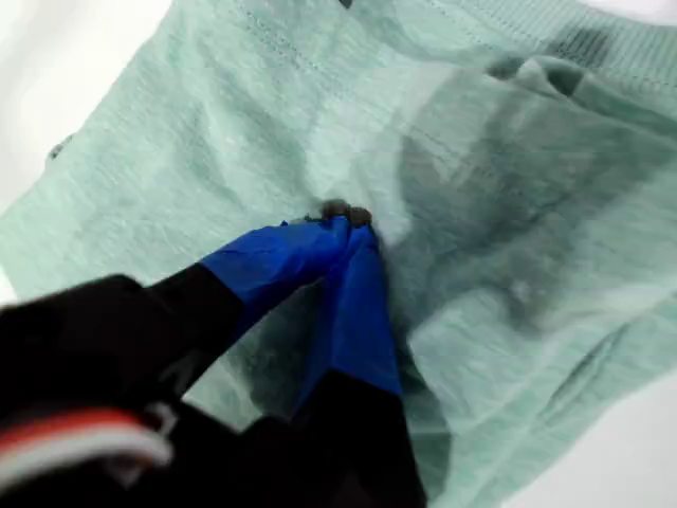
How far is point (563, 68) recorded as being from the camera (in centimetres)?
13.8

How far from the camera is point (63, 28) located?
0.26 m

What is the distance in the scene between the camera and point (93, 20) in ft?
0.81

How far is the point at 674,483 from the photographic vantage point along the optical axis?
146mm

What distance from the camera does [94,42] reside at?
0.25 meters

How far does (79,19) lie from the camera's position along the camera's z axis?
25.2 cm

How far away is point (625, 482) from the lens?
0.15 metres

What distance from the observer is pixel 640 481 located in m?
0.15

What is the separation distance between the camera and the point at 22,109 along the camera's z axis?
261 mm
